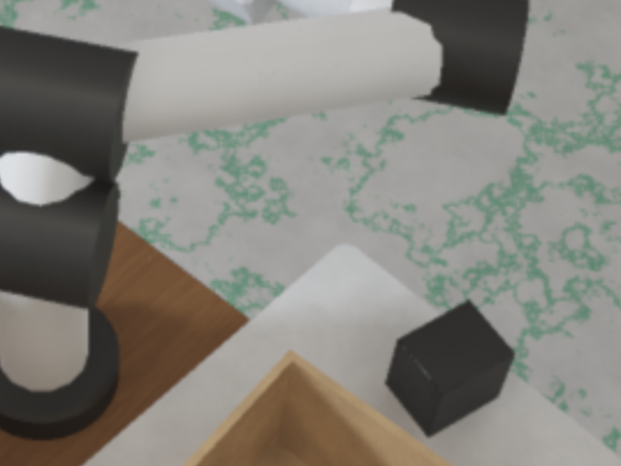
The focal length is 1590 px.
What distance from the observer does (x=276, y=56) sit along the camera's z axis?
1.05m

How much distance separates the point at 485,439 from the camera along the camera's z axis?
1.20 metres

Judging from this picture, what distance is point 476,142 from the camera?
2455 mm

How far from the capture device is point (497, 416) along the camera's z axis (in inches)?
47.72

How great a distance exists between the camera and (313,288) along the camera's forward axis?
1.26m

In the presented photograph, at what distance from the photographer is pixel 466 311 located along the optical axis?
3.880 ft
